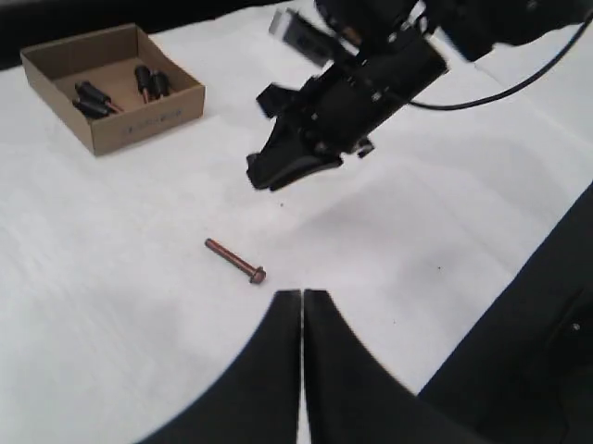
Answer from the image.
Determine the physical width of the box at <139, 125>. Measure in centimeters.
15.5 centimeters.
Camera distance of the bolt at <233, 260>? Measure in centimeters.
47.2 centimeters.
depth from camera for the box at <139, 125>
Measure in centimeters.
53.5 centimeters.
